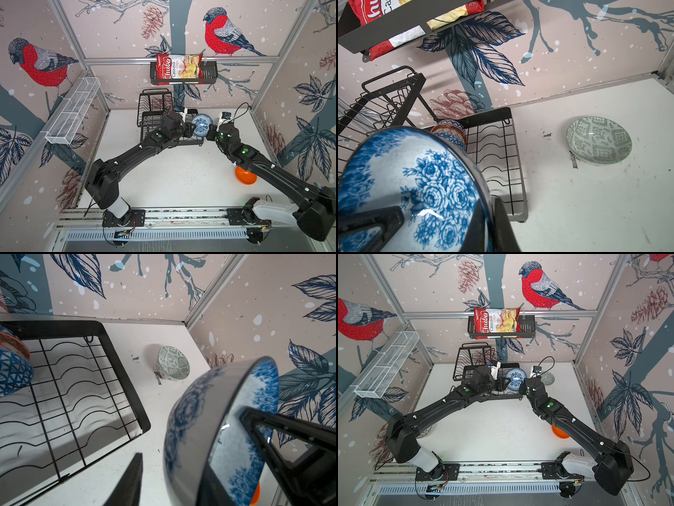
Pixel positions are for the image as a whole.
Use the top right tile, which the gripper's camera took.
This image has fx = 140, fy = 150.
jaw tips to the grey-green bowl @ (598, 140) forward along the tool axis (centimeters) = 23.1
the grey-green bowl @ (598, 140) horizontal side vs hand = right
